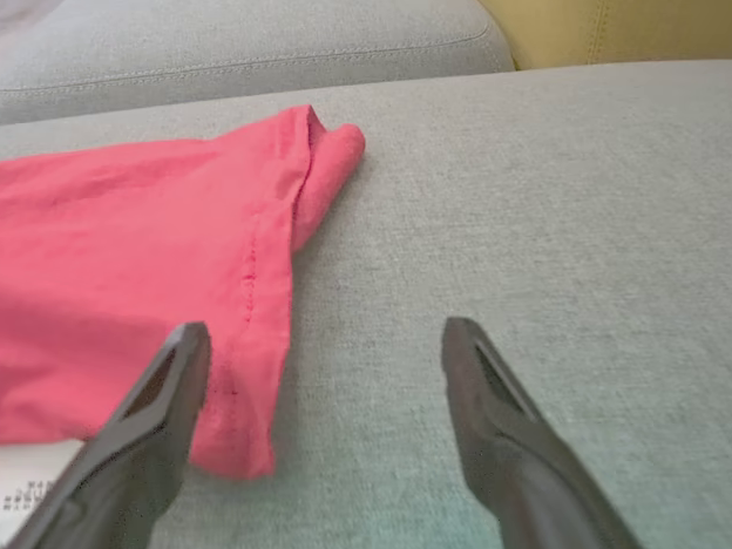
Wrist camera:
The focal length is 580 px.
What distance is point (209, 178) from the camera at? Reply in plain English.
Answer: Point (209, 178) lies at roughly 0.236 m from the camera.
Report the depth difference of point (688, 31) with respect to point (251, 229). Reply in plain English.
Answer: The range offset of point (688, 31) beyond point (251, 229) is 0.331 m.
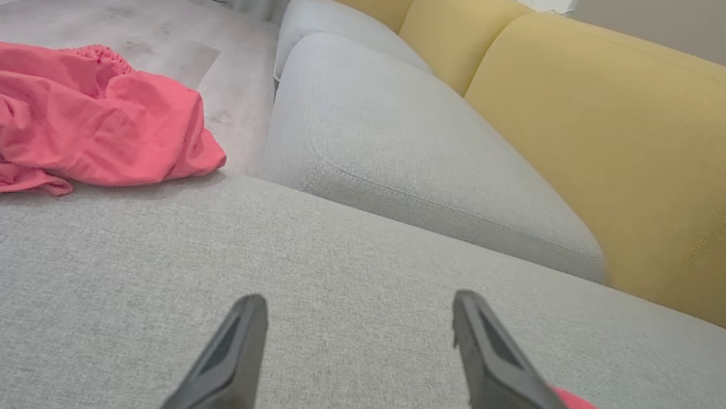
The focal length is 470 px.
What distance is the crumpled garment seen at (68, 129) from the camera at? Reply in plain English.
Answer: The crumpled garment seen at (68, 129) lies at roughly 0.310 m from the camera.
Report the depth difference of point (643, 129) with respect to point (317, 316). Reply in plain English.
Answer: The range offset of point (643, 129) beyond point (317, 316) is 0.612 m.
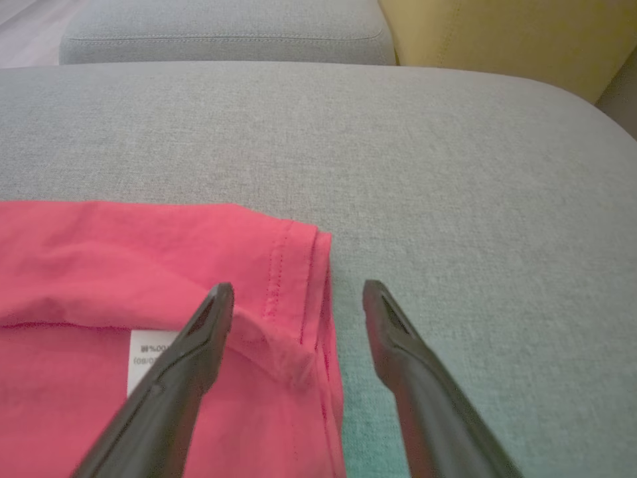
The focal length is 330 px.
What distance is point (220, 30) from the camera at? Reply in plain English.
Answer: Point (220, 30) lies at roughly 0.501 m from the camera.
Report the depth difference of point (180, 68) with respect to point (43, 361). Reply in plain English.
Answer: The range offset of point (180, 68) beyond point (43, 361) is 0.205 m.
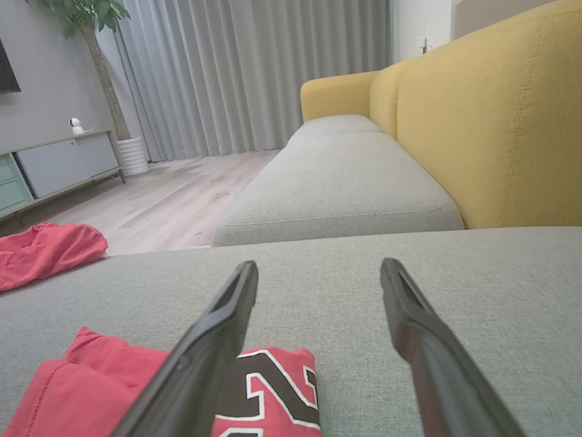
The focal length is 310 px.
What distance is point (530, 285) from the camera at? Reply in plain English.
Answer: Point (530, 285) lies at roughly 0.274 m from the camera.
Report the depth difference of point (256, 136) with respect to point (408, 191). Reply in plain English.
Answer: The range offset of point (256, 136) beyond point (408, 191) is 3.194 m.
